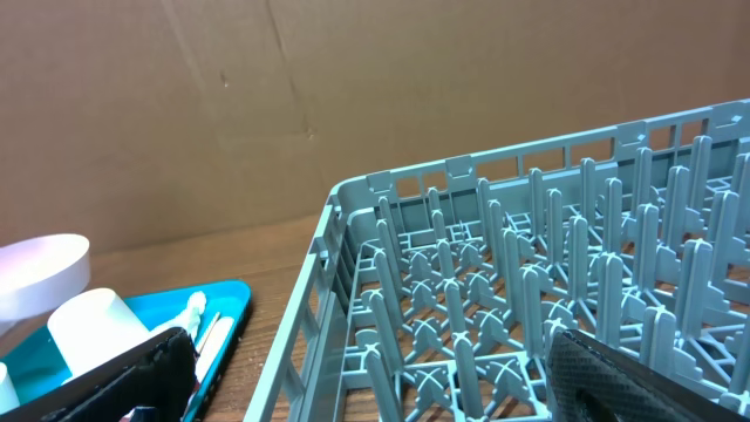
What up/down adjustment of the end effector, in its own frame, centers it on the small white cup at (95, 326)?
down by 17.6 cm

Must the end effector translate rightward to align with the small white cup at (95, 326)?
nope

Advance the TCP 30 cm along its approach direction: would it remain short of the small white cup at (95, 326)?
nope

